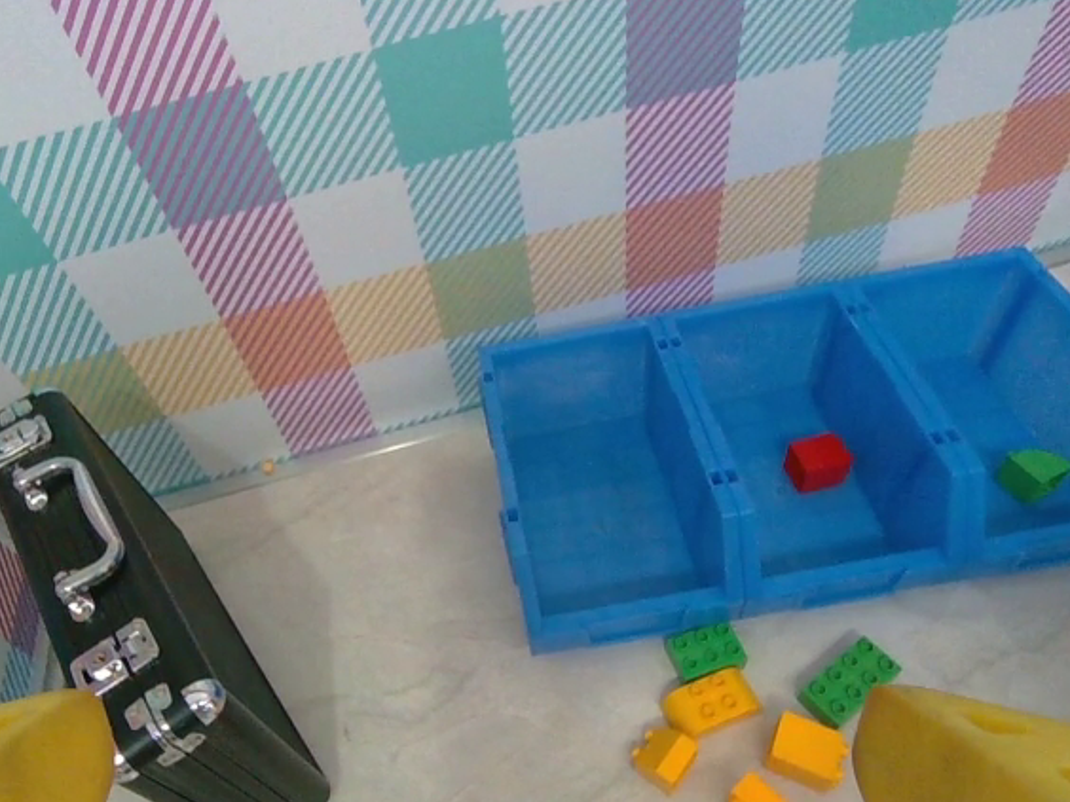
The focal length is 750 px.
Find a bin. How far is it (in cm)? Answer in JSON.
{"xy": [638, 605], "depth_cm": 52.3}
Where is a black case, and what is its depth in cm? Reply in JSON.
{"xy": [147, 637], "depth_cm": 37.5}
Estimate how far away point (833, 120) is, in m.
0.61
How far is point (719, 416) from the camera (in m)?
0.68
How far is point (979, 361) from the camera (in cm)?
66.5
